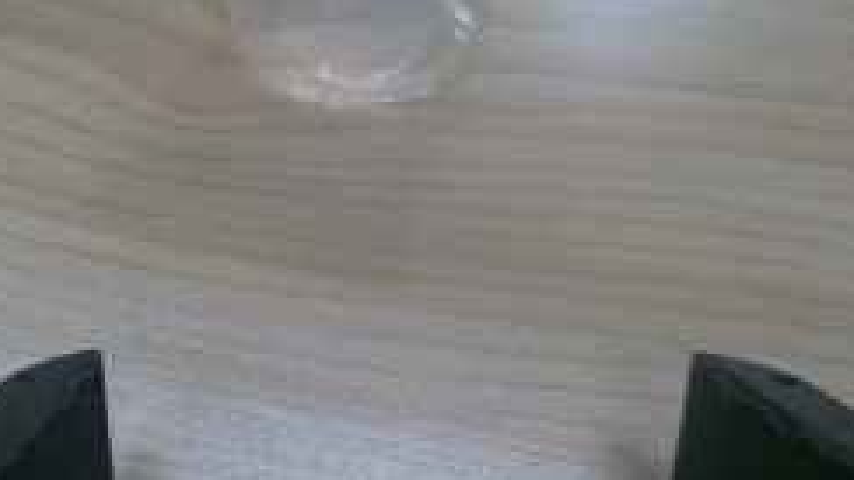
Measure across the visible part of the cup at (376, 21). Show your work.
Actual size ~ 5.1 cm
Opposite edges: (232, 21), (484, 21)
Apparent size = 484 - 232 = 252 px
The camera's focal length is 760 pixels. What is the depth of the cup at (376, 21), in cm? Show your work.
Distance from the camera = focal length * actual size / apparent size = 760 * 5.1 / 252 = 15.4 cm
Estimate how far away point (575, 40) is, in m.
0.15
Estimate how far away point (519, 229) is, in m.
0.13
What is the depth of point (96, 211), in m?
0.13
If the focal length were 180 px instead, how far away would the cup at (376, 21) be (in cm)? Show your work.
Distance from the camera = focal length * actual size / apparent size = 180 * 5.1 / 252 = 3.6 cm
